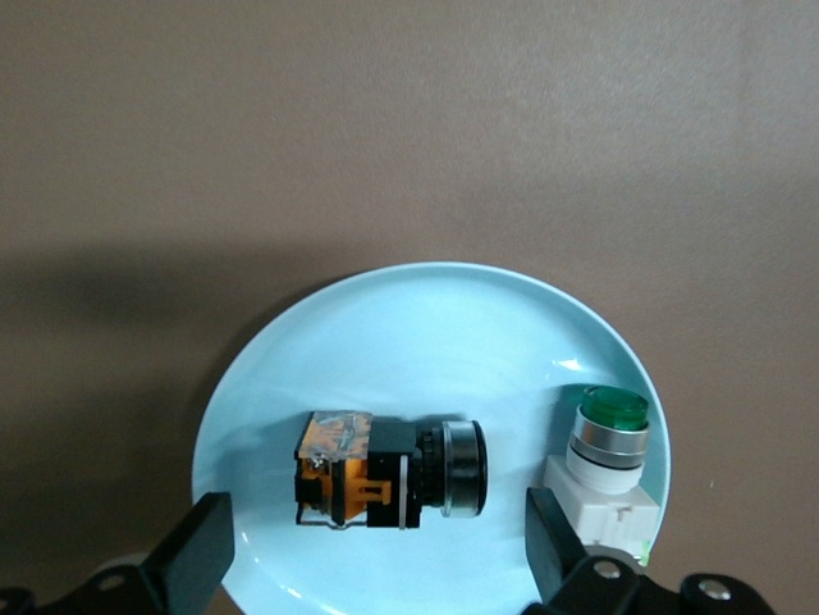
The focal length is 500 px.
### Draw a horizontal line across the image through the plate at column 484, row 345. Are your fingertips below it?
Yes.

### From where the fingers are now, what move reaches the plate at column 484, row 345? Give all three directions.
3.8 cm right; 4.7 cm up; 3.4 cm forward.

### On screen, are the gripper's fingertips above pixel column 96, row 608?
Yes.

